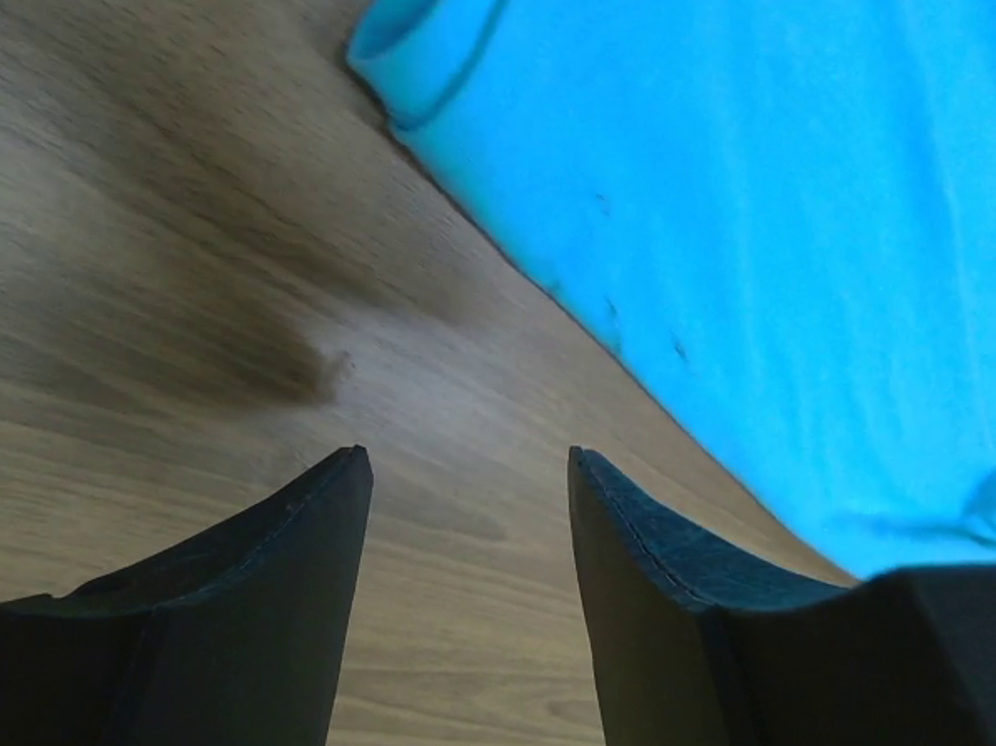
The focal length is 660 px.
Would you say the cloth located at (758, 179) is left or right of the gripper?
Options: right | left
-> right
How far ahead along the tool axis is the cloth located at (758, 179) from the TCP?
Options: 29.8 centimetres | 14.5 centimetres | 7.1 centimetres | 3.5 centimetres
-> 7.1 centimetres
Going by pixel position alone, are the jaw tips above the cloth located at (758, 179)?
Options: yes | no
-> no
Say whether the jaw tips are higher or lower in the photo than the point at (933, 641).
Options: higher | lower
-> higher
